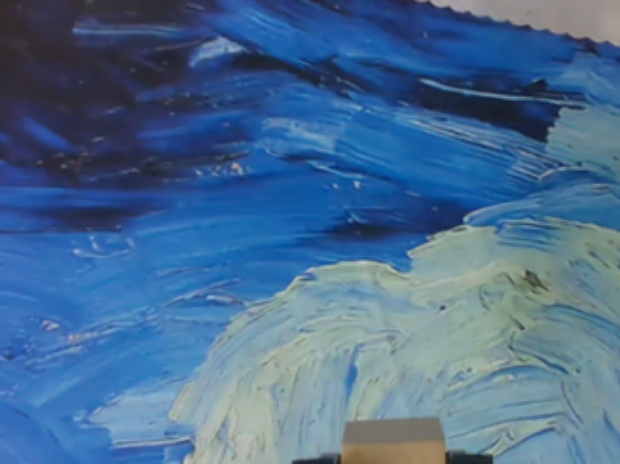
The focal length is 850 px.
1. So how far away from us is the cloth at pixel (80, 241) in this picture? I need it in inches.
13.8
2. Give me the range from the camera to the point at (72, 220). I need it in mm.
350
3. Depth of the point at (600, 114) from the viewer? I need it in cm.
32.8
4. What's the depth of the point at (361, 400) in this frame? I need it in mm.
348
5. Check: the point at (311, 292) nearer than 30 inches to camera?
Yes.
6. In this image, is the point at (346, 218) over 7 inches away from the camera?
Yes.
